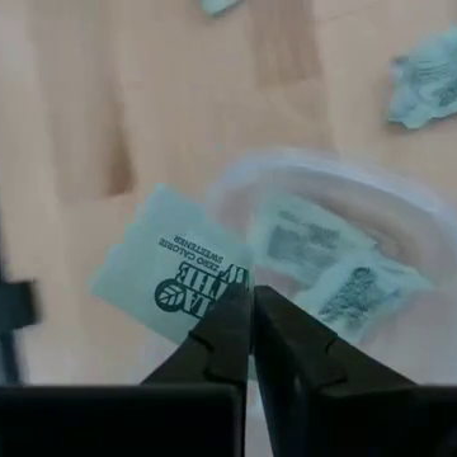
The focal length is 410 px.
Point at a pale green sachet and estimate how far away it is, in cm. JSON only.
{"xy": [302, 239], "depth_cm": 17.1}
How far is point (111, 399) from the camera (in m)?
0.035
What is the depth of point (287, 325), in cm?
8.1
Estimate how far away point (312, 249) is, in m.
0.169
